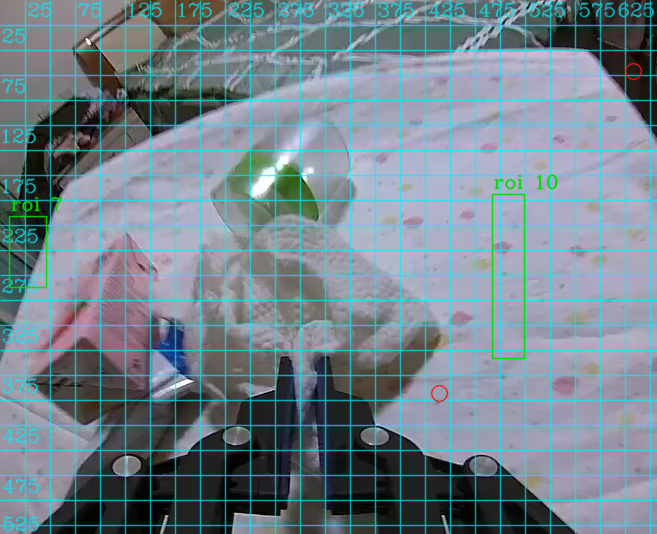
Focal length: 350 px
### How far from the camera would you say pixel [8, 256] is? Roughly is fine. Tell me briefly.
Roughly 104cm from the viewpoint.

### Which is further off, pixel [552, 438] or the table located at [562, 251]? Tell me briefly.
The table located at [562, 251].

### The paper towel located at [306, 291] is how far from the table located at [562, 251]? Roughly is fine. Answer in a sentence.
I get 12cm.

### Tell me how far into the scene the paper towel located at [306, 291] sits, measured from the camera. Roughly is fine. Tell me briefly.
13cm or so.

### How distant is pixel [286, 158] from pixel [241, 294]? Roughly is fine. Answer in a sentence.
That's roughly 8cm.

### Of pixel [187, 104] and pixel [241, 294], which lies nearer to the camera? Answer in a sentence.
That would be pixel [241, 294].

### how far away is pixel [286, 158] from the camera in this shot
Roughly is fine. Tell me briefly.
Depth: 17cm.

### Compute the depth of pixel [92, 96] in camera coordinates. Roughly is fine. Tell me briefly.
Roughly 153cm from the viewpoint.

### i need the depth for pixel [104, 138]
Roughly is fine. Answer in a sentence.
It's roughly 149cm from the lens.

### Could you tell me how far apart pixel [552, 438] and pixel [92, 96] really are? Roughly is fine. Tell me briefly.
Best guess: 230cm.

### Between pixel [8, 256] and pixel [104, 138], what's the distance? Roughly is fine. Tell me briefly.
About 80cm, straight-line.

